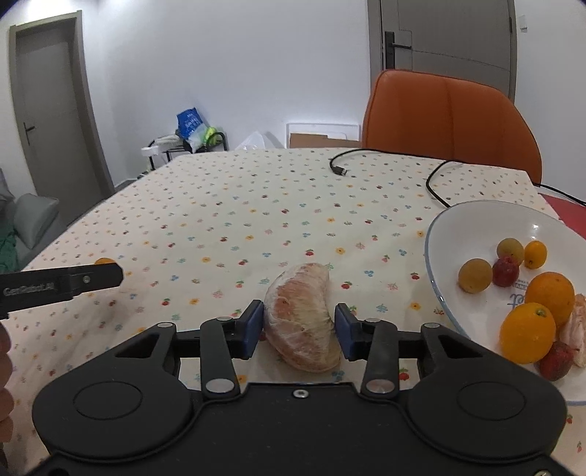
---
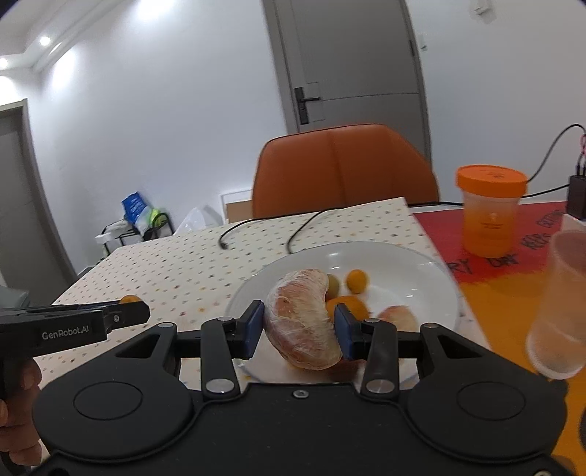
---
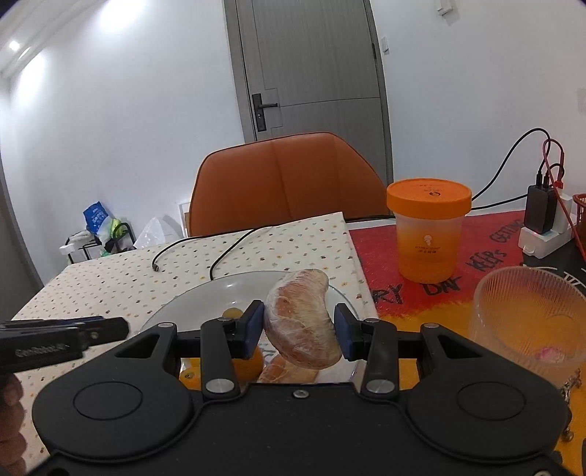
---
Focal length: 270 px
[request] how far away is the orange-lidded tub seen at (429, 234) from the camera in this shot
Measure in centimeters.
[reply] Approximately 27.6 centimeters.
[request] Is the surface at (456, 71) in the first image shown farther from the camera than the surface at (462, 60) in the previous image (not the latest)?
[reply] Yes.
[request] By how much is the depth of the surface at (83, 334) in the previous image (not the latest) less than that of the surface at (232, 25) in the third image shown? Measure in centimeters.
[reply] 115.3 centimeters.
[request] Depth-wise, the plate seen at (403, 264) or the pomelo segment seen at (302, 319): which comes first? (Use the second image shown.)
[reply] The pomelo segment.
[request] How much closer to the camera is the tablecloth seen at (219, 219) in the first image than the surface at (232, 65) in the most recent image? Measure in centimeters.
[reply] 107.9 centimeters.
